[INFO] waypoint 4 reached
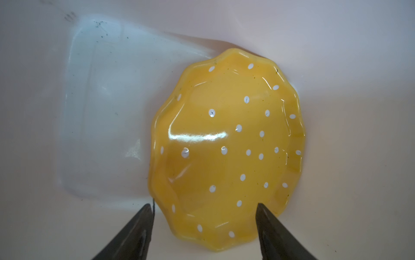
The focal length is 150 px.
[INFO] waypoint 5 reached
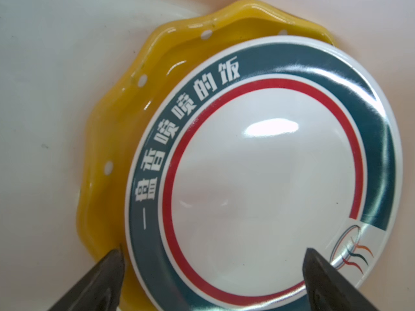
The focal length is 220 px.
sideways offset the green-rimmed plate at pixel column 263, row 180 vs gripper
0.032 m right.

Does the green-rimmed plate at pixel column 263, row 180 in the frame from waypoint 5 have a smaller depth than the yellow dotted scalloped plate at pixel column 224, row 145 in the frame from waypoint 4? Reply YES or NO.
YES.

